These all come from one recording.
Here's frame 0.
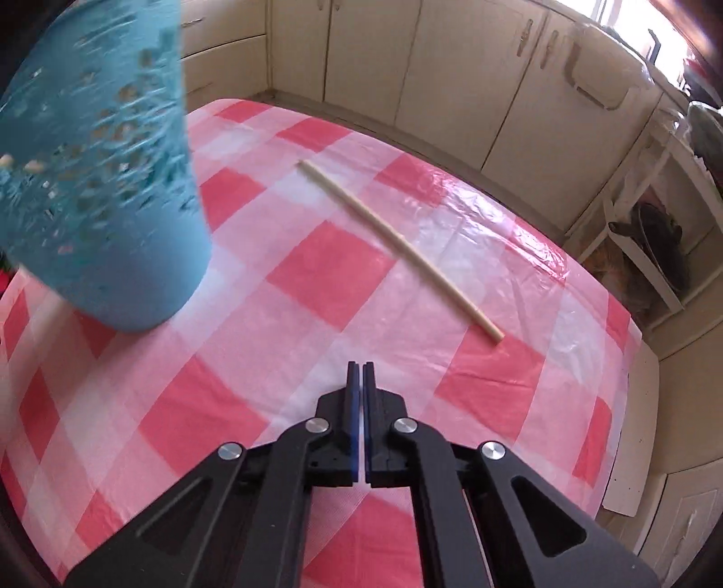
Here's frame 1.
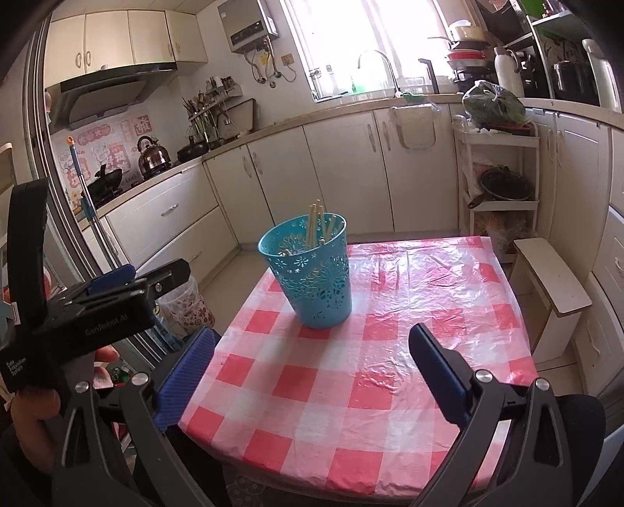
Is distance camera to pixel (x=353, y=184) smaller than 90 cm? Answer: No.
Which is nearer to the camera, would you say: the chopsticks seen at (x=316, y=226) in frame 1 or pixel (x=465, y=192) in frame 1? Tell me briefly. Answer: The chopsticks seen at (x=316, y=226) in frame 1 is nearer.
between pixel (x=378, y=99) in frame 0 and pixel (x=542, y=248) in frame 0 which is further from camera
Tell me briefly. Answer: The farther one is pixel (x=378, y=99) in frame 0.
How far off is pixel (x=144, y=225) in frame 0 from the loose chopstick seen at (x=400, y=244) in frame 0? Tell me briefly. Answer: Around 14.7 cm, point to point.
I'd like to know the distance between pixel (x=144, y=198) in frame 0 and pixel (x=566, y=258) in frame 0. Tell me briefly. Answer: About 28.6 cm, straight-line.
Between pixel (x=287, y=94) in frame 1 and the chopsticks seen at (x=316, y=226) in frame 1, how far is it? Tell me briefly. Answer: It comes to 161.5 cm.
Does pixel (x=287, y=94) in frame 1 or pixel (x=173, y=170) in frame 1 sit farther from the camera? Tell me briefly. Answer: The farther one is pixel (x=287, y=94) in frame 1.
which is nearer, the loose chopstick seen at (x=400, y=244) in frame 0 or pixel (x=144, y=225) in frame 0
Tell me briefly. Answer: That's pixel (x=144, y=225) in frame 0.
